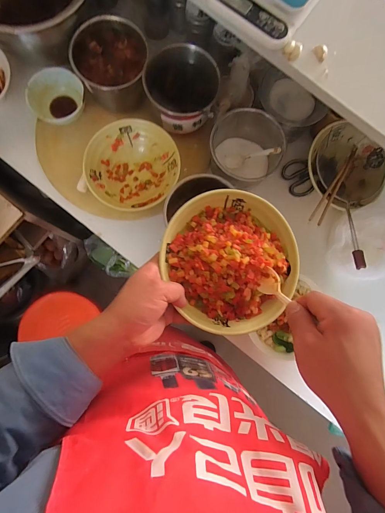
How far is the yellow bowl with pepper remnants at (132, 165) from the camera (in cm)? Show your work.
Edges: (82, 165), (181, 165)
True span ≈ 21.0 cm
Apparent span = 181 − 82 = 99 px
Focal length ≈ 280 px
Depth = focal length × true span / apparent span = 280 × 21.0 / 99 = 59.4 cm
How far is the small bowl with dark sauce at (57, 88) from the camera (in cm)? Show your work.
Edges: (25, 96), (84, 96)
True span ≈ 13.0 cm
Apparent span = 84 − 25 = 59 px
Depth = focal length × true span / apparent span = 280 × 13.0 / 59 = 61.7 cm
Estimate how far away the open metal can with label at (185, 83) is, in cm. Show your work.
Edges: (181, 43), (181, 134)
True span ≈ 19.4 cm
Apparent span = 134 − 43 = 91 px
Depth = focal length × true span / apparent span = 280 × 19.4 / 91 = 59.7 cm
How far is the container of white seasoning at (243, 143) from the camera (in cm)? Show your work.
Edges: (246, 107), (246, 189)
True span ≈ 17.9 cm
Apparent span = 189 − 107 = 82 px
Depth = focal length × true span / apparent span = 280 × 17.9 / 82 = 61.1 cm
